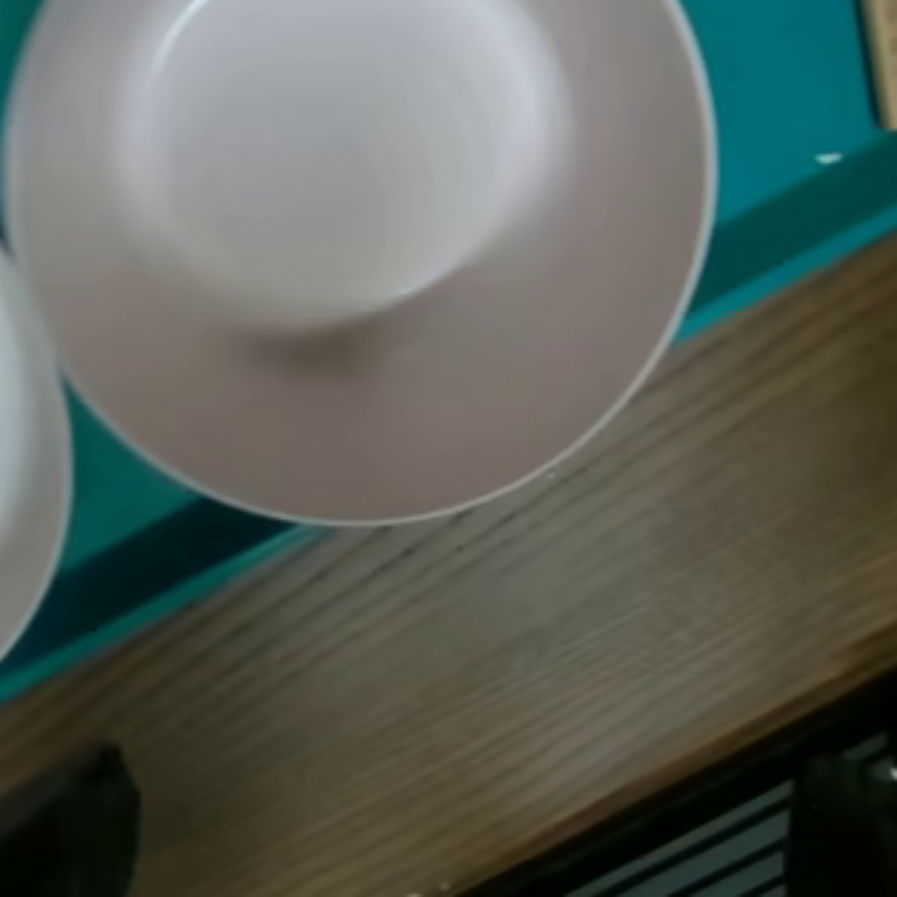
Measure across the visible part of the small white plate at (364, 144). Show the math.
Real size ≈ 11.9 cm
Opposite edges: (9, 234), (707, 234)
Size in the image = 707 − 9 = 698 px
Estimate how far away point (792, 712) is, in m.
0.32
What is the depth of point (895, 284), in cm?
24.3
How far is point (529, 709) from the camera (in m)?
0.29
